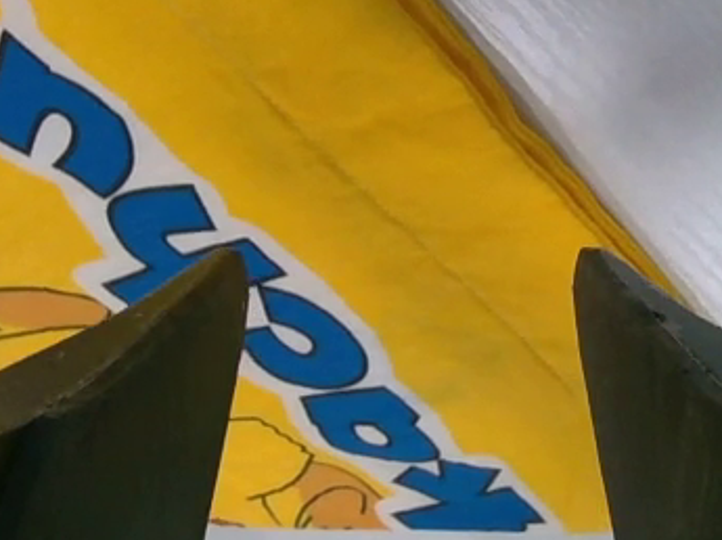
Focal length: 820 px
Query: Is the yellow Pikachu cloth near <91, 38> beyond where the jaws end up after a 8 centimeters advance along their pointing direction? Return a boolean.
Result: False
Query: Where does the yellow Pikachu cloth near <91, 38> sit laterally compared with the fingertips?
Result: 74 millimeters left
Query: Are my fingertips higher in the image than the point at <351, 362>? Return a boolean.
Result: True
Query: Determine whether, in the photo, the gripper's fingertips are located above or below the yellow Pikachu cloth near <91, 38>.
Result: Below
